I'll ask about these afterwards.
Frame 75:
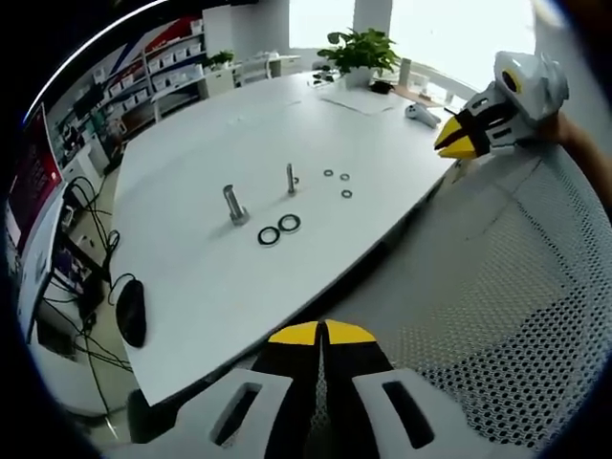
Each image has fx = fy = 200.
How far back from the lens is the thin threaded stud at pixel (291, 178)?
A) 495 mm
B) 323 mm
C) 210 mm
B)
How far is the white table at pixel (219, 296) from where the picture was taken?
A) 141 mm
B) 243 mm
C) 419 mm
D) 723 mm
B)
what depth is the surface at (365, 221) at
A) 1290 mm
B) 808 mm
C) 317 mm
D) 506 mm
C)
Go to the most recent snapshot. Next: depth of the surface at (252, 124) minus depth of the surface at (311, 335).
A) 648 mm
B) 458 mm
B)
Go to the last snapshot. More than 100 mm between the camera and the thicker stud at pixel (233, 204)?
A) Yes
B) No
A)
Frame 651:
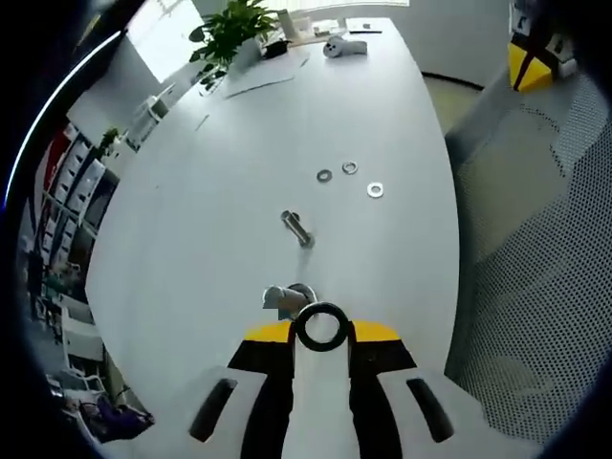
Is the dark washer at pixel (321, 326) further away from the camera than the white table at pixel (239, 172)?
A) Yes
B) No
B)
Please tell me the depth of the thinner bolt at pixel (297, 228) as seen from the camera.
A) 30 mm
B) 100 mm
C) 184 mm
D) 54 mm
C)
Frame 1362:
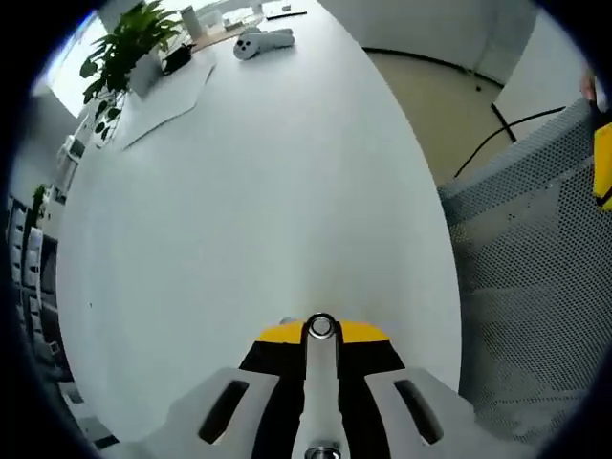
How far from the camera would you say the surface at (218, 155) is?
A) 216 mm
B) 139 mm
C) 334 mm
A)
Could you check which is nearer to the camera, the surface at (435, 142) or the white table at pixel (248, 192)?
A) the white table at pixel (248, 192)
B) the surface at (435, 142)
A)
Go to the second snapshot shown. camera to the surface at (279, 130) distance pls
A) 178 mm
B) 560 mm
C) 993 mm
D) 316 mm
D)
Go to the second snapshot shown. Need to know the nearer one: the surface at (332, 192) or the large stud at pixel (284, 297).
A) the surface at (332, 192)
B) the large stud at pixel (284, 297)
B)
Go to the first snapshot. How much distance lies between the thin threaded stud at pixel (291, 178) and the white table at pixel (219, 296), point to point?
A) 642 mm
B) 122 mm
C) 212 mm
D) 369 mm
C)
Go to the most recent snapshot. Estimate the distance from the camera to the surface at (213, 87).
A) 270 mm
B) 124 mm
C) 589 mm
A)
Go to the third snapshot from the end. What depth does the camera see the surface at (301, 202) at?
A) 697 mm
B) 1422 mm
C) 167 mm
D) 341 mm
D)
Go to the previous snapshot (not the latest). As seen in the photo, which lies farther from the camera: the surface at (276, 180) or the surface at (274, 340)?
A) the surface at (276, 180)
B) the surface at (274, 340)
A)
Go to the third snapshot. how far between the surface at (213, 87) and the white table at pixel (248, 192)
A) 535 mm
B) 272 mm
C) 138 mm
B)
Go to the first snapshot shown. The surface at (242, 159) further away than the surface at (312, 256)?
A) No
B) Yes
B)
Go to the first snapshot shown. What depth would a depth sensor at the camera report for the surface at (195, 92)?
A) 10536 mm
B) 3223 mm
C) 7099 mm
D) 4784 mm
B)
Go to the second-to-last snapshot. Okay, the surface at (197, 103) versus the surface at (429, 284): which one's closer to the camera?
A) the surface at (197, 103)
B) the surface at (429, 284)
B)
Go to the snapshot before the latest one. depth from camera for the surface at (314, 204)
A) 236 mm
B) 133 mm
A)
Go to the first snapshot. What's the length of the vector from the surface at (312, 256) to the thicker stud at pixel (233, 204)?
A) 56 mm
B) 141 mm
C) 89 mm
B)
